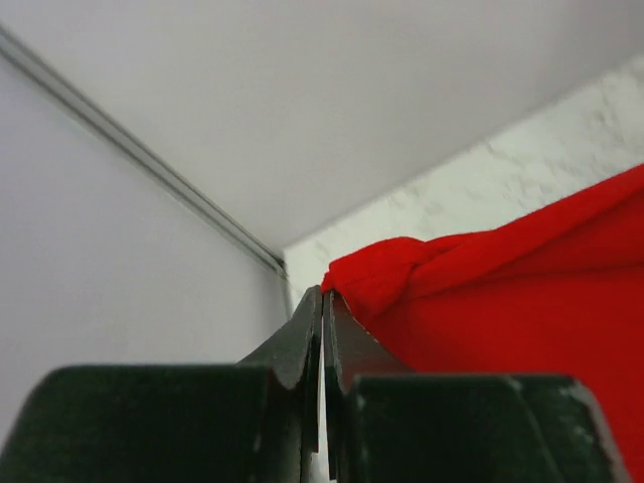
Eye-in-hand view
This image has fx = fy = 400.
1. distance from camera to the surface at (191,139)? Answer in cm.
66
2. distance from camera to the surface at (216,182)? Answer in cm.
74
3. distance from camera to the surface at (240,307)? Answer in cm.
74
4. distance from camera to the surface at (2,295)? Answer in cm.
38
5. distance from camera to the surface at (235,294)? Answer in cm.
74
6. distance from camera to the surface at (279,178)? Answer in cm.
76
